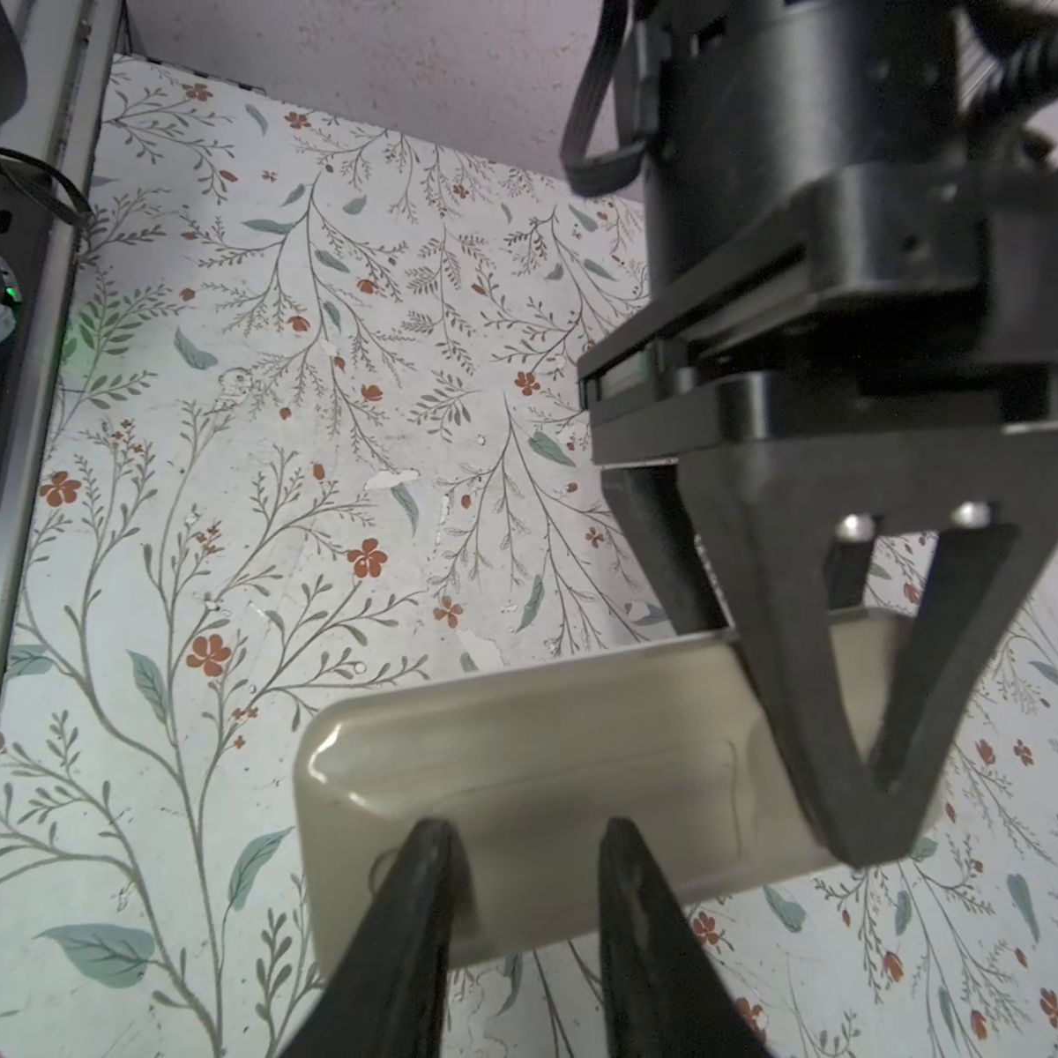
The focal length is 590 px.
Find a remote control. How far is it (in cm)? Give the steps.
Pixel: (556, 761)
Edges: (302, 852), (779, 760)
Size in the image = sqrt((779 - 302)^2 + (852 - 760)^2) = 486 px
Physical size: about 8.6 cm
Distance from the camera = focal length * physical size / size in the image = 590 * 8.6 / 486 = 10.4 cm
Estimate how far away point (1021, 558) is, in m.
0.100
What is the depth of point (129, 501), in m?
0.258
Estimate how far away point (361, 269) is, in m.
0.382
